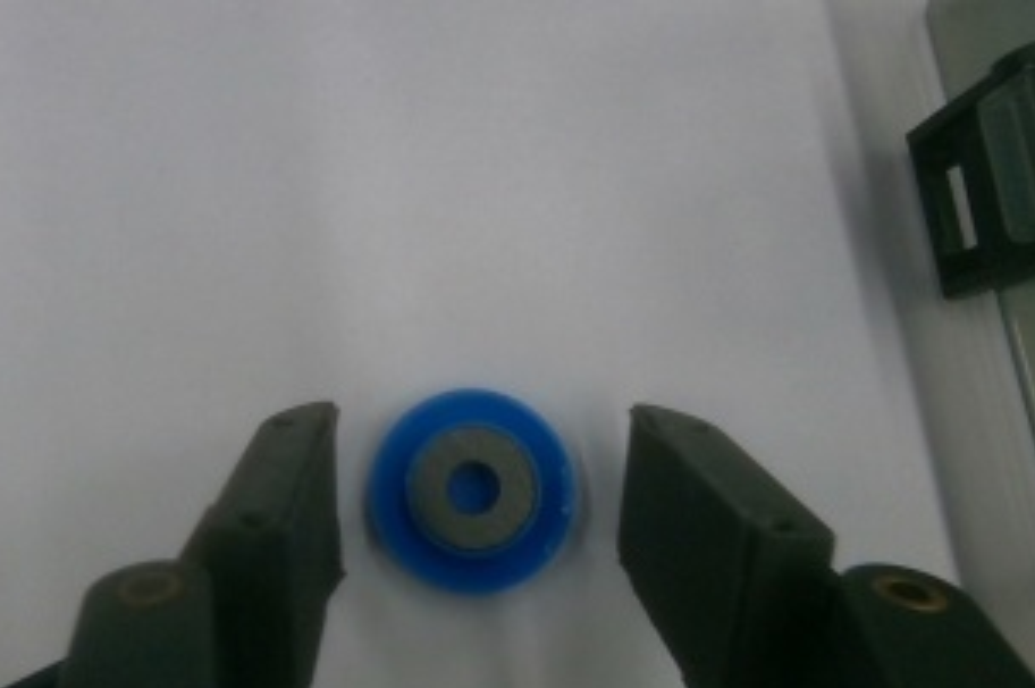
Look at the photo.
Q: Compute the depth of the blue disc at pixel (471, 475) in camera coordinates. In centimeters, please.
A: 11.0cm.
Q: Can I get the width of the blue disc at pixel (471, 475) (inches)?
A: 1.2in.
